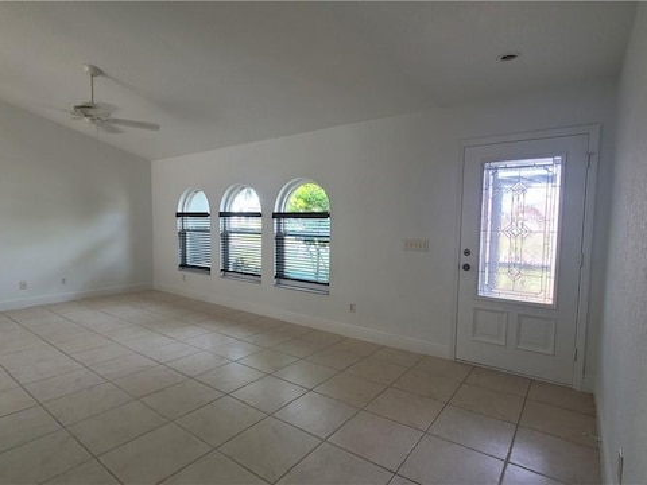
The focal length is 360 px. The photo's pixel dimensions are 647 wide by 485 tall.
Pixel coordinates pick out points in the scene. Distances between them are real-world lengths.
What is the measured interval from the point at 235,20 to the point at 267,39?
10.8 inches

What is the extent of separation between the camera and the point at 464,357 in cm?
362

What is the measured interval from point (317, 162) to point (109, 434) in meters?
3.44

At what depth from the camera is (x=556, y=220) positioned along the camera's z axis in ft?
10.3

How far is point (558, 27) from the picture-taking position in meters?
2.28

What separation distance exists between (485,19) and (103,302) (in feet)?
20.9

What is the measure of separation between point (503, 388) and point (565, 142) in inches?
84.3

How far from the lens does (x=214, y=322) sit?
4881 millimetres

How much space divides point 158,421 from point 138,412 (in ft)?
0.72

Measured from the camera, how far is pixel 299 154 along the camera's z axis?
4676 millimetres

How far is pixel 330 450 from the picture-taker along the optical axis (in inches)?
88.5

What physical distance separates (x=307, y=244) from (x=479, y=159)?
7.80ft

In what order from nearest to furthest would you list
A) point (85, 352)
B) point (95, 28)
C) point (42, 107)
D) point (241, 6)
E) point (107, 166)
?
1. point (241, 6)
2. point (95, 28)
3. point (85, 352)
4. point (42, 107)
5. point (107, 166)

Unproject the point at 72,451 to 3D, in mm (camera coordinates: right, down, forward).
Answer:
(-1554, 1293, 2163)

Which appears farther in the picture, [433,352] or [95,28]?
[433,352]

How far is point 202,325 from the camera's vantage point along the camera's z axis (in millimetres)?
4748

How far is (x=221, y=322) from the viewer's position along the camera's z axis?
4.88m

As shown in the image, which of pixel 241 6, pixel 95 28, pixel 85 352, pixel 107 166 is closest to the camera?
pixel 241 6

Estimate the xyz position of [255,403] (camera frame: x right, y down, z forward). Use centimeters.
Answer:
(-54, 126, 278)

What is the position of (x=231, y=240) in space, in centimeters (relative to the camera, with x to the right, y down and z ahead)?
(-154, -3, 591)

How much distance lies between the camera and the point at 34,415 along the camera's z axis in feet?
8.32

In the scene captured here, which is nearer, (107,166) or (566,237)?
(566,237)

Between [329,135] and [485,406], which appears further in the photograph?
[329,135]
